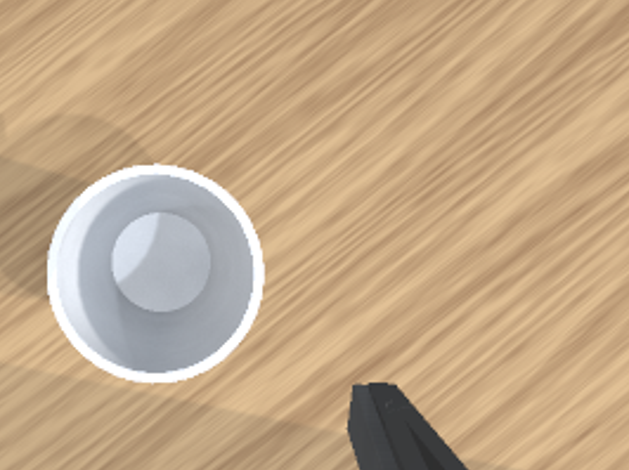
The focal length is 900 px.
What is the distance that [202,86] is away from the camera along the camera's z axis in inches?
15.02

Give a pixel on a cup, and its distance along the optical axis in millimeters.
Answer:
(154, 272), 375 millimeters

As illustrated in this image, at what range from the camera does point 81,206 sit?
0.28 meters

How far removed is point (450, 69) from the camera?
0.40 m

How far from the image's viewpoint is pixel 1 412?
36.9cm
